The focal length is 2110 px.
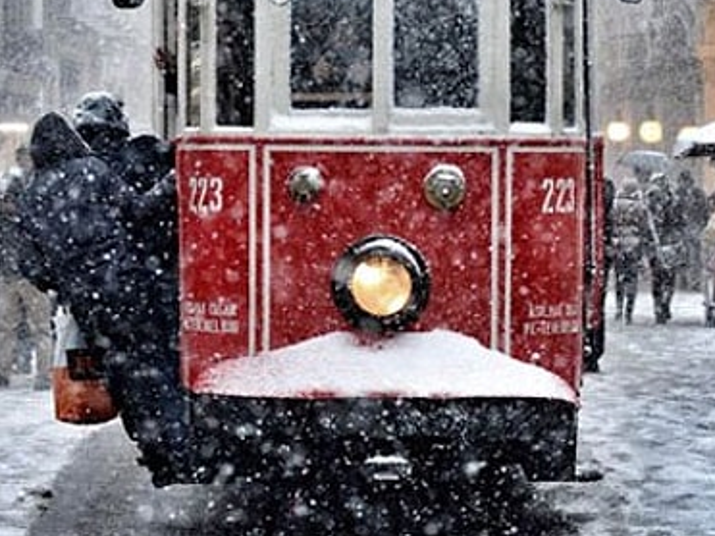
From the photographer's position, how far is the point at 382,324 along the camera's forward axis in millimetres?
9098

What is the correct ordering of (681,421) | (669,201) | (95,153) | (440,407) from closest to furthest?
(440,407)
(95,153)
(681,421)
(669,201)

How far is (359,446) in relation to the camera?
9335 mm

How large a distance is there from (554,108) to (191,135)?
5.43 ft

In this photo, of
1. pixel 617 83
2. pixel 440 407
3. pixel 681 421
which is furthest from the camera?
pixel 617 83

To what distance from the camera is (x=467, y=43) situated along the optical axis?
9.50 metres

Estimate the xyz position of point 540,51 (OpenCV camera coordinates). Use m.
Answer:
(0.84, -0.99, 9.67)

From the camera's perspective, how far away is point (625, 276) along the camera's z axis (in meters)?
25.7

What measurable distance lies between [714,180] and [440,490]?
111ft

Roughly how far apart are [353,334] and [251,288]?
52 cm

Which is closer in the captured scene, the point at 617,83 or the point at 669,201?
the point at 669,201

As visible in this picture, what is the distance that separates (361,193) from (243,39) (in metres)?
0.93

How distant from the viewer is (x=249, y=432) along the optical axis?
9204 mm

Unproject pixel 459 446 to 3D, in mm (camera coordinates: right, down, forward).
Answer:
(441, 770, 9129)

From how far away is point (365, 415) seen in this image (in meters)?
8.95

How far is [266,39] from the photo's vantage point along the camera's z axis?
31.0 feet

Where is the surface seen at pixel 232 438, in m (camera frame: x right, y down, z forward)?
(-0.55, 0.75, 9.31)

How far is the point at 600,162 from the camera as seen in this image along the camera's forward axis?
39.9 ft

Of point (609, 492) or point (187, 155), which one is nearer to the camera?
point (187, 155)

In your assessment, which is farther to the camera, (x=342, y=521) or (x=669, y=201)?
(x=669, y=201)

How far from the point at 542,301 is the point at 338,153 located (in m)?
1.14

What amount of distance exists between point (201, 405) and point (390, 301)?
965mm

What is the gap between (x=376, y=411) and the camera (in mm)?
8952
